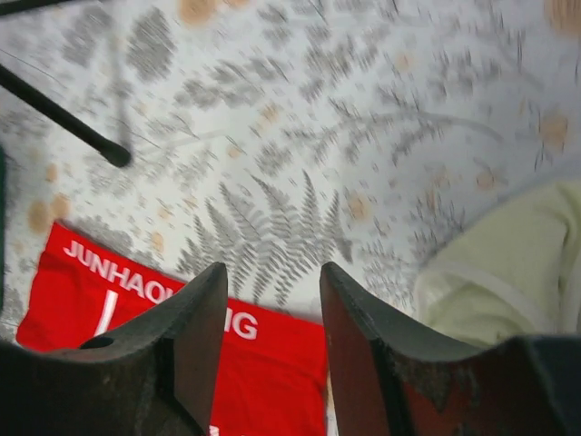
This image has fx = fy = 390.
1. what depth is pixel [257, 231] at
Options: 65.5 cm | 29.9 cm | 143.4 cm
29.9 cm
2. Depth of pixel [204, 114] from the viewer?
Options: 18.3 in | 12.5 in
12.5 in
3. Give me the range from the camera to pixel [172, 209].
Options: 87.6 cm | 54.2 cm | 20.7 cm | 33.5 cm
33.5 cm
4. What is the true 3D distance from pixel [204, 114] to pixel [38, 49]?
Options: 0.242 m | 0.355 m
0.242 m
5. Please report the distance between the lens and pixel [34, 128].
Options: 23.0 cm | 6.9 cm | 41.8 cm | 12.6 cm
41.8 cm
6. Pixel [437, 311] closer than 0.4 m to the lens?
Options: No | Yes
Yes
